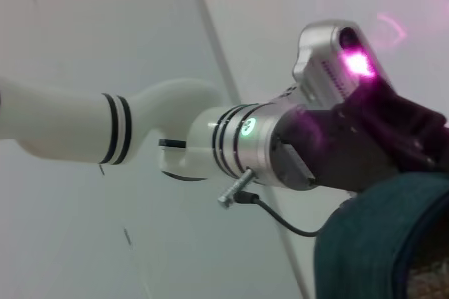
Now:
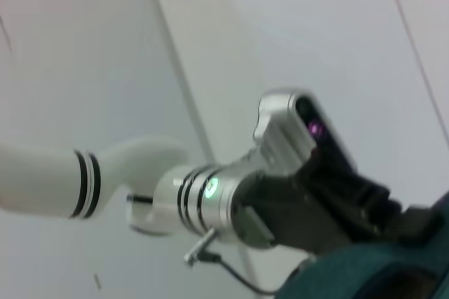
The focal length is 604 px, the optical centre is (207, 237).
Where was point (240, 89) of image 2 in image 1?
[270, 34]
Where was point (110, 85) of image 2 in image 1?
[136, 34]
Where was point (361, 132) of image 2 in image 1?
[400, 73]
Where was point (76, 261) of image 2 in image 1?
[106, 216]
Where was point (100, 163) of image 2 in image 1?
[131, 106]
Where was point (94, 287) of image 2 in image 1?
[124, 242]
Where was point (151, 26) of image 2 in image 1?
out of view
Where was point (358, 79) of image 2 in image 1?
[397, 16]
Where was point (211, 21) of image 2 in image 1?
out of view
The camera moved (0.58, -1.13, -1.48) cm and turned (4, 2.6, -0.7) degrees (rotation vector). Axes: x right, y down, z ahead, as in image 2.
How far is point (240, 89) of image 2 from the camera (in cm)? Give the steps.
In image 1: (270, 34)
Lens distortion: small
Without the rotation = (270, 34) rotated by (-4, -2.6, 0.7) degrees = (244, 81)
Shift in y = 81 − 89 = -8 px, too small to triangulate
Depth by eye ≈ 121.3 cm
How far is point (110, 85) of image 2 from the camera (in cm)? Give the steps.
In image 1: (136, 34)
Lens distortion: small
Without the rotation = (136, 34) rotated by (-4, -2.6, 0.7) degrees = (112, 78)
Shift in y = 78 − 85 = -7 px, too small to triangulate
Depth by eye ≈ 147.4 cm
